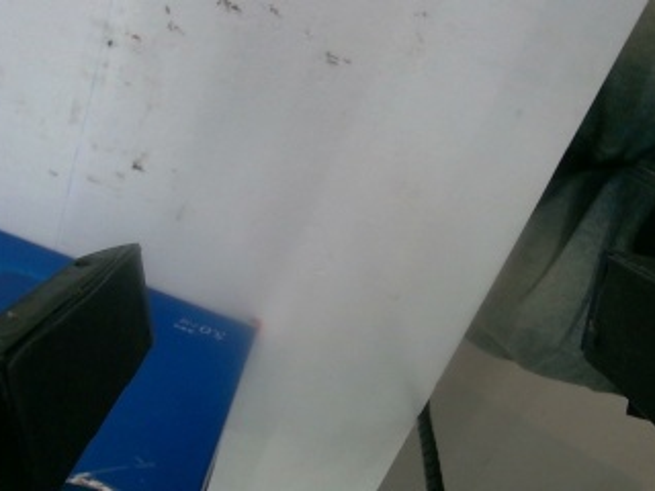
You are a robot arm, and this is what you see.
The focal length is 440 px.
Can you tell how far the white sheet seen at 318,185 is from the camera?
The depth is 29.2 centimeters.
Can you tell how far point 275,266 is from the camera?
The depth is 30.9 centimeters.
Can you tell how far the blue box seen at 185,399 is from the camera?
The depth is 22.6 centimeters.
Can you tell how far point 308,277 is from the camera?
The depth is 31.1 centimeters.
